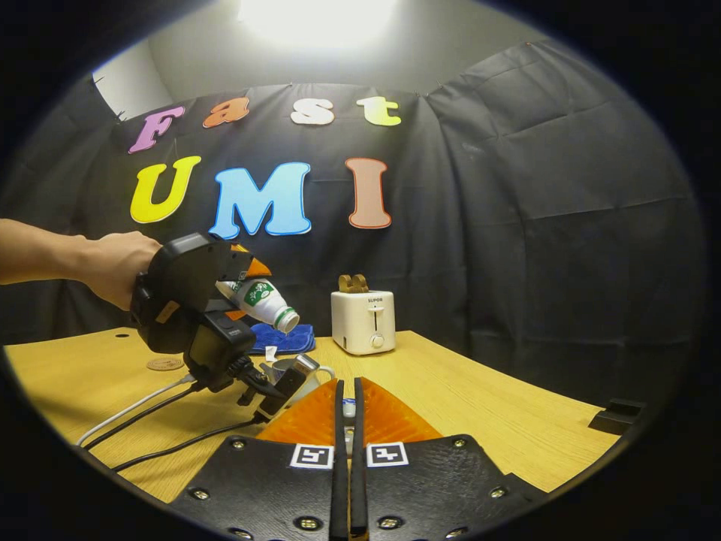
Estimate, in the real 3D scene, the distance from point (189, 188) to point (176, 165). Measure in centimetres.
17.9 cm

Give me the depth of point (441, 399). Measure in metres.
0.284 m

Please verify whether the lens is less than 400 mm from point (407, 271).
No

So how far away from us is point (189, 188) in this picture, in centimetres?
69.5 cm

